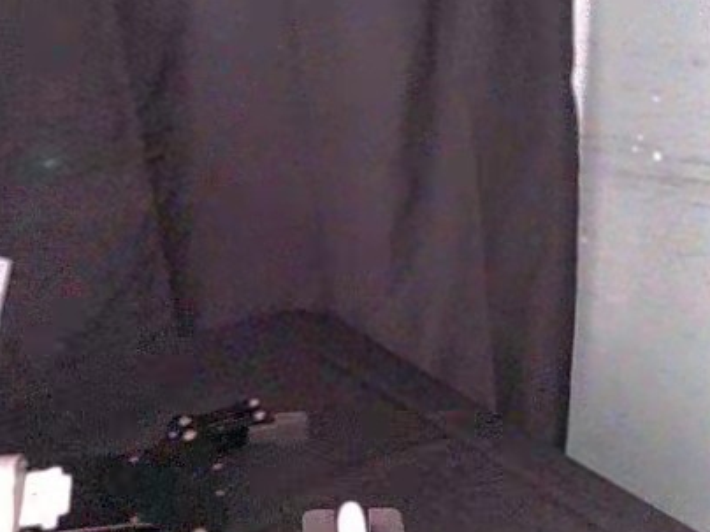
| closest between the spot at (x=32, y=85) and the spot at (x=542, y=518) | The spot at (x=542, y=518). |
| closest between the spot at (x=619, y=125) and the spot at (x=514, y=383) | The spot at (x=619, y=125). |
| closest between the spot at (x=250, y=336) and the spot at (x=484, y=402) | The spot at (x=250, y=336). |
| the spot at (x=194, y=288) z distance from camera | 833 mm. |
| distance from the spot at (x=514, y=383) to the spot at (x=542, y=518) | 456 mm. |
